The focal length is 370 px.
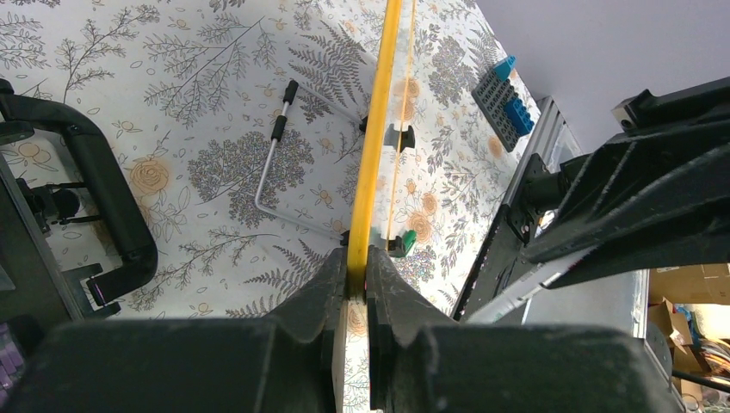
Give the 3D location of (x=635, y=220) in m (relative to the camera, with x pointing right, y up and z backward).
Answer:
(0.117, -0.004, -0.159)

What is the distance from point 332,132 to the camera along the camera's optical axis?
425 mm

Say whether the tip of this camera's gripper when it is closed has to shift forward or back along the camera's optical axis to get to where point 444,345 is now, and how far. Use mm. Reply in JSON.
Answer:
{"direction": "back", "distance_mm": 117}

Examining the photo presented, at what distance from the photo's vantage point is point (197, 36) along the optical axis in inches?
13.67

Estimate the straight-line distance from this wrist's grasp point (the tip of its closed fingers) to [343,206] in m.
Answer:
0.26

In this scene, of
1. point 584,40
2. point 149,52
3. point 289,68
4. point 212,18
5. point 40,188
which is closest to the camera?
point 40,188

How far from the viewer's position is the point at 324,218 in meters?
0.39

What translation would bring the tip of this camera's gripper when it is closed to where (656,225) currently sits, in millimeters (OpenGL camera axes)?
(134, 12, -17)

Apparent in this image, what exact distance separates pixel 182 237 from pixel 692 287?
11.075ft

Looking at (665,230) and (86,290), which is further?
(86,290)

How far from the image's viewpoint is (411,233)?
1.503 feet

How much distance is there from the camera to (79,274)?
0.22 meters

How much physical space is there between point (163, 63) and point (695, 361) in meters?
3.58

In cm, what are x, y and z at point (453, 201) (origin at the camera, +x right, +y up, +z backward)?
(12.6, 1.3, -53.8)

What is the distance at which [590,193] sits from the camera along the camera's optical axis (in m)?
0.20

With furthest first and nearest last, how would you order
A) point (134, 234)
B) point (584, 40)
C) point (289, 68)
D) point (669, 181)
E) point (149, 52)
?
1. point (584, 40)
2. point (289, 68)
3. point (149, 52)
4. point (134, 234)
5. point (669, 181)

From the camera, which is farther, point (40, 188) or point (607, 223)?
point (40, 188)

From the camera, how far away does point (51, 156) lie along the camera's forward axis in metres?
0.26

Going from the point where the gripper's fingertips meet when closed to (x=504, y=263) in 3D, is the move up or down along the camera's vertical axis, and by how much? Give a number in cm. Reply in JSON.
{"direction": "down", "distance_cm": 6.5}

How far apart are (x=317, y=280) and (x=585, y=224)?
0.460 feet

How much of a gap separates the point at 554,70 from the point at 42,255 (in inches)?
35.89

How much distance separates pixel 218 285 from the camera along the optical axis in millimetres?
312

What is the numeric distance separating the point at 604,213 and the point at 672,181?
3.3 cm

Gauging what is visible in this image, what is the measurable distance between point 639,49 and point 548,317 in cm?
54.6

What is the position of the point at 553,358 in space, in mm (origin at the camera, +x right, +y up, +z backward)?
(16, -13, -32)

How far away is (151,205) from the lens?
0.29 metres

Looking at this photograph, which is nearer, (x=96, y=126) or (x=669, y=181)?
(x=669, y=181)
